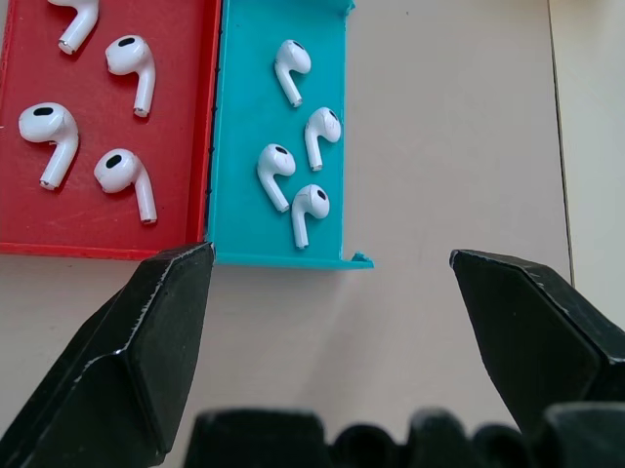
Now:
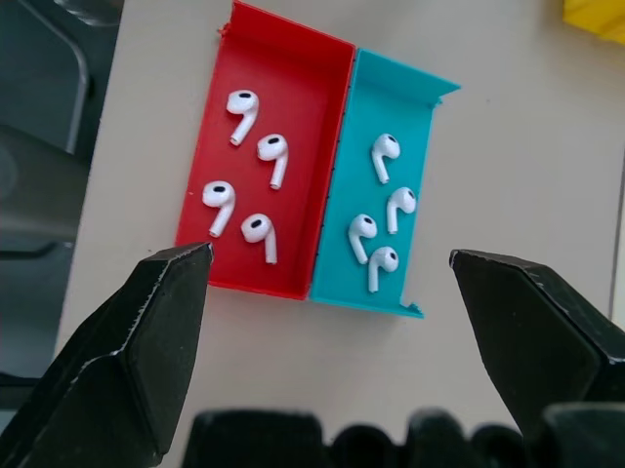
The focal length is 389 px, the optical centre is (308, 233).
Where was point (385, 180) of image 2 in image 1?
[297, 102]
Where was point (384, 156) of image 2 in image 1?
[291, 71]
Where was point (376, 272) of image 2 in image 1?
[303, 220]
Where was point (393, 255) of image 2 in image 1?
[321, 194]
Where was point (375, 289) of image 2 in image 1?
[305, 242]
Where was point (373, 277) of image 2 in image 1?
[300, 227]
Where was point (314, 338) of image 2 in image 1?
[231, 322]
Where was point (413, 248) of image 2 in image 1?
[346, 187]
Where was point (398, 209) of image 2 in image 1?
[320, 137]
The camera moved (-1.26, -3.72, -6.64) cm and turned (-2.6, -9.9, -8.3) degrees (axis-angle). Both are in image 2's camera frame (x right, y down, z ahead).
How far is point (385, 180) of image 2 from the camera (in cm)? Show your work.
Same point in image 1: (297, 102)
Lens distortion: small
With the camera's turn undone = (297, 102) rotated by (2.6, 9.9, 8.3) degrees = (386, 85)
Disparity in y = 85 - 180 = -95 px
Pixels from centre = 85 - 233 = -148 px
Depth = (focal length * move down - pixels from centre * move ahead) / disparity = (389 * (-3.72) - (-148) * (-6.64)) / (-95) = (-1447.08 - 982.72) / (-95) = -2429.8 / (-95) = 25.6 cm
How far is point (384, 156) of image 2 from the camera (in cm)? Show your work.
Same point in image 1: (291, 71)
Lens distortion: small
With the camera's turn undone = (291, 71) rotated by (2.6, 9.9, 8.3) degrees = (384, 52)
Disparity in y = 52 - 156 = -104 px
Pixels from centre = 52 - 233 = -181 px
Depth = (focal length * move down - pixels from centre * move ahead) / disparity = (389 * (-3.72) - (-181) * (-6.64)) / (-104) = (-1447.08 - 1201.84) / (-104) = -2648.92 / (-104) = 25.5 cm
